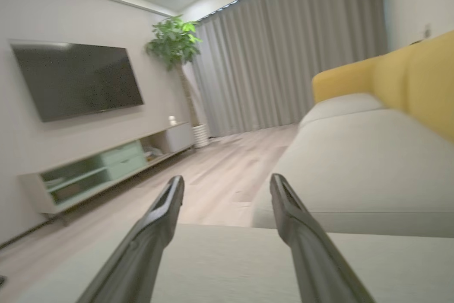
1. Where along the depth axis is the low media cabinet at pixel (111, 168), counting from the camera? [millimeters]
about 2064 millimeters
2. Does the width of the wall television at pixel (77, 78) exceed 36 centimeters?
yes
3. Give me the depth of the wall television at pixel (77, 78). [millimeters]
about 2094 millimeters
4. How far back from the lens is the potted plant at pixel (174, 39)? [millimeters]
about 2915 millimeters
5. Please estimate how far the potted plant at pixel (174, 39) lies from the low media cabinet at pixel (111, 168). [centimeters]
about 200.3 centimeters
